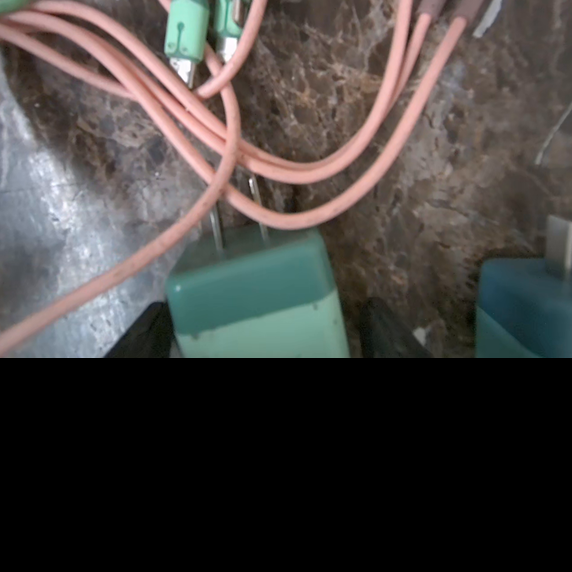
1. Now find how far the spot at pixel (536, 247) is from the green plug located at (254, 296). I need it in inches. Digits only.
3.7
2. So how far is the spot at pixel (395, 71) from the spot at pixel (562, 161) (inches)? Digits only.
2.4
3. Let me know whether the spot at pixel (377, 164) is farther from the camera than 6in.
No
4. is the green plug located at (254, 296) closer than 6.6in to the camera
Yes
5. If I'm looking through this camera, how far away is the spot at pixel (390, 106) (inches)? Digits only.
3.6
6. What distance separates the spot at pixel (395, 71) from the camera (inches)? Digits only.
3.4
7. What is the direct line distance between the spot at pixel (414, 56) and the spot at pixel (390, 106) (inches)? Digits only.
0.6
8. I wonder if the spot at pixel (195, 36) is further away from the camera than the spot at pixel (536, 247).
No
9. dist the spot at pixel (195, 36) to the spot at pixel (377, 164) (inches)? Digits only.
2.4
